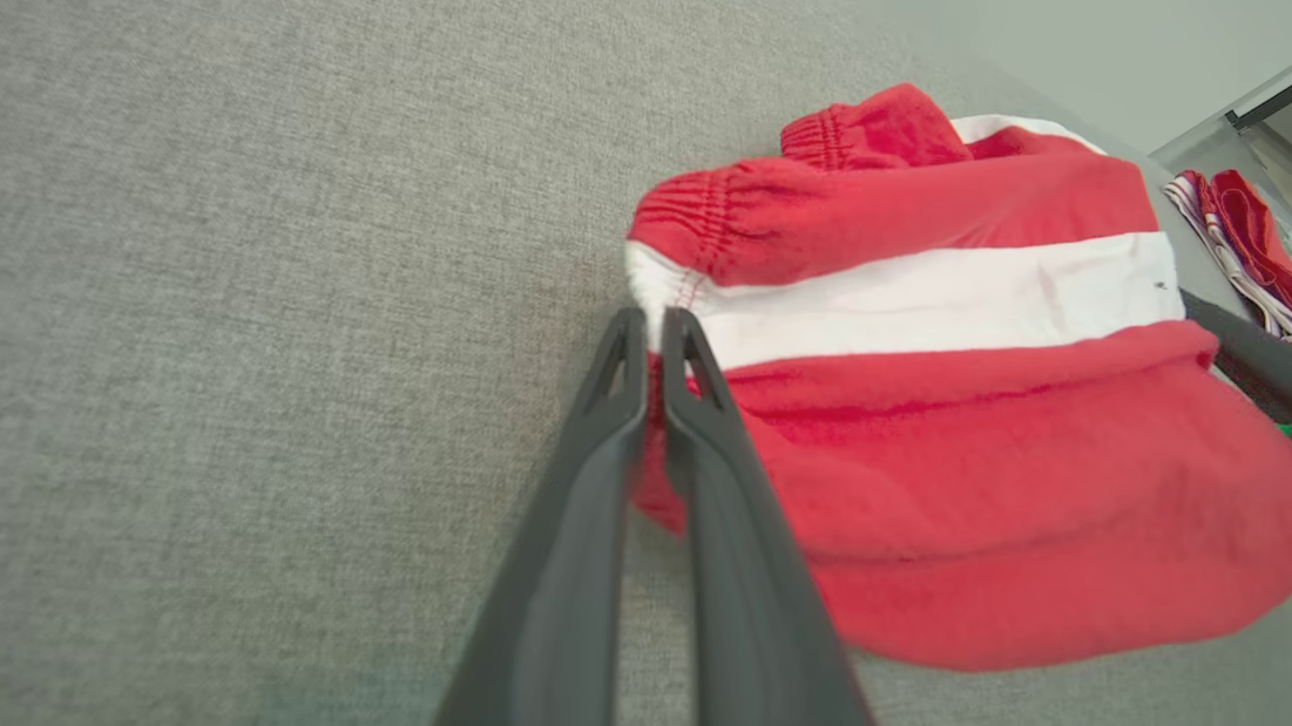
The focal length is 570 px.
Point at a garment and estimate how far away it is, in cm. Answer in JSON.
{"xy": [941, 384], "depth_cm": 15.5}
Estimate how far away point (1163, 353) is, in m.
0.199
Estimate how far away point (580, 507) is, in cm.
6.5
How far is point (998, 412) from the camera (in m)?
0.167
